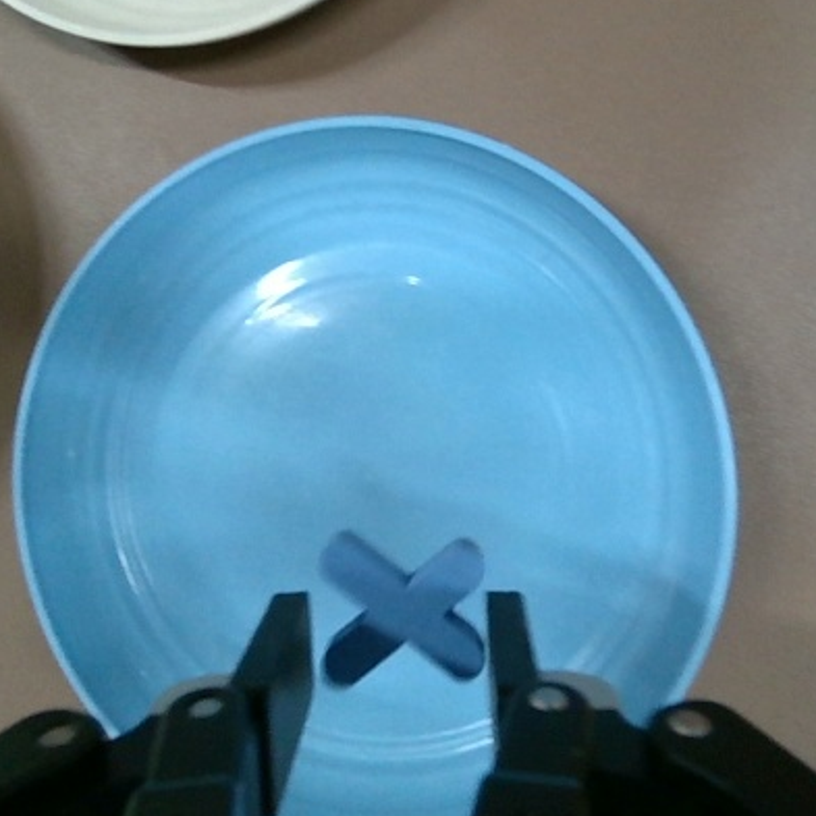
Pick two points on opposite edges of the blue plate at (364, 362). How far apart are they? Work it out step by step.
Physical span ≈ 19.7 cm
Opposite edges: (60, 658), (670, 287)
Span in pixels = √((670 − 60)² + (658 − 287)²) = 714 px
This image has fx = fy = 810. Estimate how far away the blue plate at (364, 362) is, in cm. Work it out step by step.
Depth = focal length × physical span / span in pixels = 810 × 19.7 / 714 = 22.3 cm
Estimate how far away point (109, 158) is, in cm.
25.2
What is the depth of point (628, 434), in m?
0.215
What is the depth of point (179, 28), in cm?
22.8
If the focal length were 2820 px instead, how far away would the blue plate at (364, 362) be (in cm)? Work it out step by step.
Depth = focal length × physical span / span in pixels = 2820 × 19.7 / 714 = 77.8 cm
